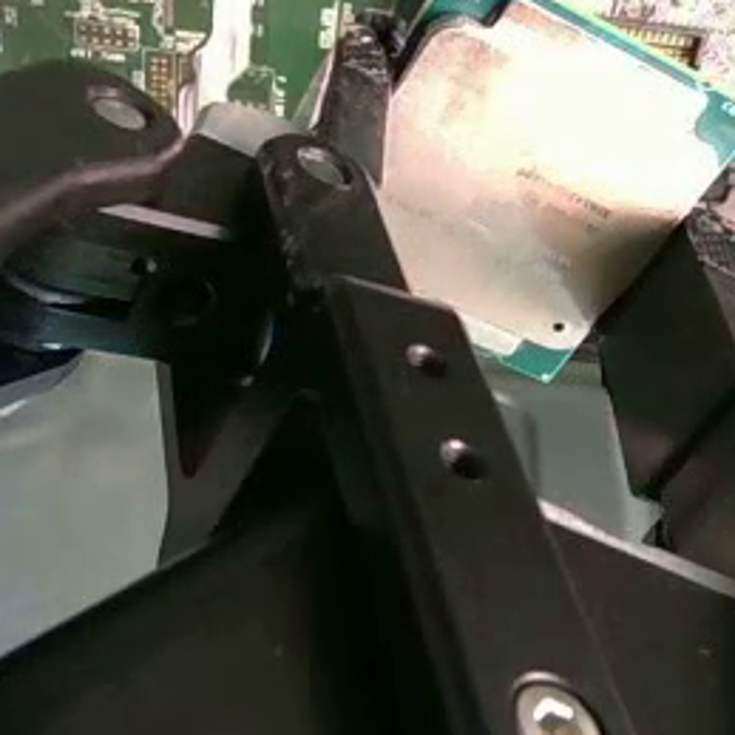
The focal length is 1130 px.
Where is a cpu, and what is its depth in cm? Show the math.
Pixel: (532, 154)
Edges: (387, 99), (657, 250)
Size in the image = sqrt((657 - 387)^2 + (250 - 99)^2) = 309 px
Actual size ≈ 4.1 cm
Distance from the camera = focal length * actual size / size in the image = 1130 * 4.1 / 309 = 15.0 cm
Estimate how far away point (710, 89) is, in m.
0.144
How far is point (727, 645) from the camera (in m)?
0.083
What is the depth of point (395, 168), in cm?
14.6
